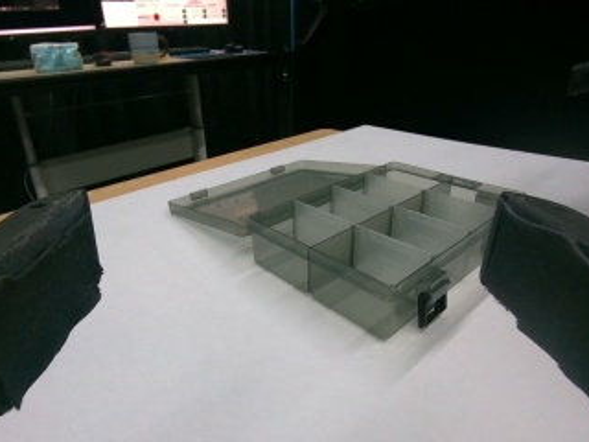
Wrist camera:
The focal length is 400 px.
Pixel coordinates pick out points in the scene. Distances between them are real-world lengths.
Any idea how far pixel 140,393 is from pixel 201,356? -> Between pixel 140,393 and pixel 201,356, the distance is 4.0 centimeters.
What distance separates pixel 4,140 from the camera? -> Pixel 4,140 has a depth from the camera of 137.1 centimeters.
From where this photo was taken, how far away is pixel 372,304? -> Pixel 372,304 lies at roughly 24.8 centimeters from the camera.
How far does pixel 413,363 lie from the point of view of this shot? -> The scene depth at pixel 413,363 is 23.2 centimeters.
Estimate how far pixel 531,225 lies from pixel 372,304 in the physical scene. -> The vector from pixel 372,304 to pixel 531,225 has a length of 17.3 centimeters.
